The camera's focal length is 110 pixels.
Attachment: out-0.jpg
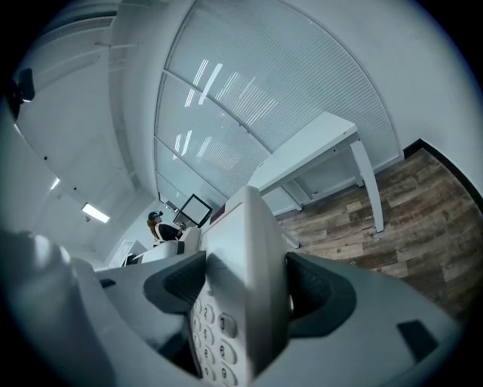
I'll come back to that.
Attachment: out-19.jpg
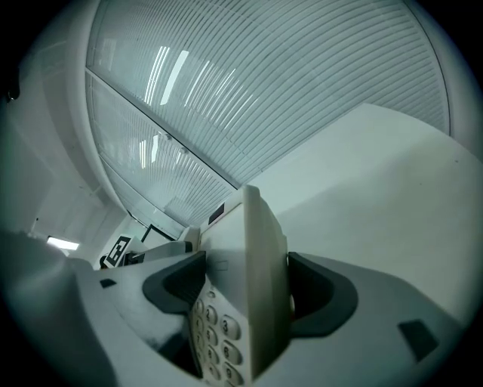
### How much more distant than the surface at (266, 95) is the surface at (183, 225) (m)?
1.09 metres

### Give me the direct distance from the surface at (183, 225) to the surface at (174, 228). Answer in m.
0.41 metres

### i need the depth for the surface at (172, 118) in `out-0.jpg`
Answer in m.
1.29 metres

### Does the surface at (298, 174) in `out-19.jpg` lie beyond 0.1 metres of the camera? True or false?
true

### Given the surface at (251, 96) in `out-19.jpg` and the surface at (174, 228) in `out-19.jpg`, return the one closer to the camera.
the surface at (251, 96) in `out-19.jpg`

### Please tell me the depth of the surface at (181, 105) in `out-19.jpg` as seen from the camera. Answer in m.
0.36 metres

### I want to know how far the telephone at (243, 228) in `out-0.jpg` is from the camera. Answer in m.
0.07 metres

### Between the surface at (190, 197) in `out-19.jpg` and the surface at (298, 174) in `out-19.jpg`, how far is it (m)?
0.75 metres

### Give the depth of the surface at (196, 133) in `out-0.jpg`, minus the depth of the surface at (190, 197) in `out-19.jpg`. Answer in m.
0.52 metres

